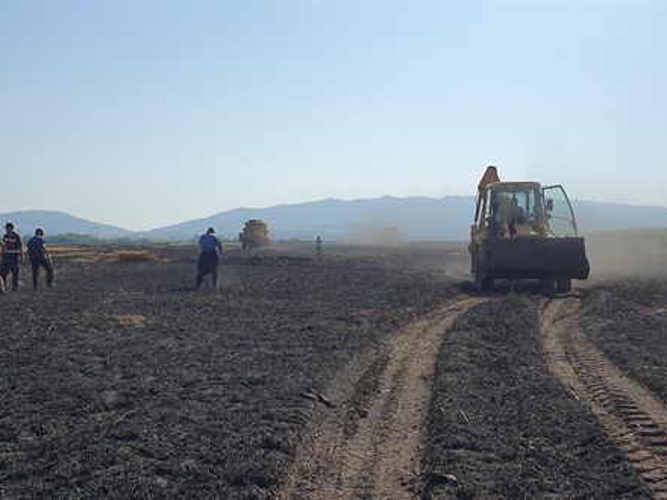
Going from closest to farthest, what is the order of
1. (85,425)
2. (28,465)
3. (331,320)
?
(28,465) → (85,425) → (331,320)

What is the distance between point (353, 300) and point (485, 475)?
45.3 feet

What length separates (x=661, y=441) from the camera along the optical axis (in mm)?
6926

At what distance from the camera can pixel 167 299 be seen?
19894 mm

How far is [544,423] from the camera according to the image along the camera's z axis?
24.7ft

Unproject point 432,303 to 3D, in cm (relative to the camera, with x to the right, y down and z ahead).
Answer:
(225, 122, 1905)

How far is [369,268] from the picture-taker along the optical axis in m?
35.5

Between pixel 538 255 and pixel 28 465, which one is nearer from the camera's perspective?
pixel 28 465

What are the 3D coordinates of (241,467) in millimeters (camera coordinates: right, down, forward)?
(-673, 1597, 6171)

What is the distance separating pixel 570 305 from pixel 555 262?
2590mm

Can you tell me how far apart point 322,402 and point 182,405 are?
4.63 feet

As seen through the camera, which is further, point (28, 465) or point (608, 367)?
point (608, 367)

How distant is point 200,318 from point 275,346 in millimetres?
3880

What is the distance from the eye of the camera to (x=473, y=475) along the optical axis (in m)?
6.05

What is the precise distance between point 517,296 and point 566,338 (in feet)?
22.7

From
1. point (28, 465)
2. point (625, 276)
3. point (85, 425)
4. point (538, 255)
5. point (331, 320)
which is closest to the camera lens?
point (28, 465)

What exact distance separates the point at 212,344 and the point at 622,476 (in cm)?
751

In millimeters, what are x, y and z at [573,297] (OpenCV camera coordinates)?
(5837, 1161, 20480)

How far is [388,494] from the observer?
5815mm

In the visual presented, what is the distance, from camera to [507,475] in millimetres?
6052

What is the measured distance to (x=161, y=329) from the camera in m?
14.2

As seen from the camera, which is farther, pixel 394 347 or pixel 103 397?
pixel 394 347

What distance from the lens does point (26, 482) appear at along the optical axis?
588 cm
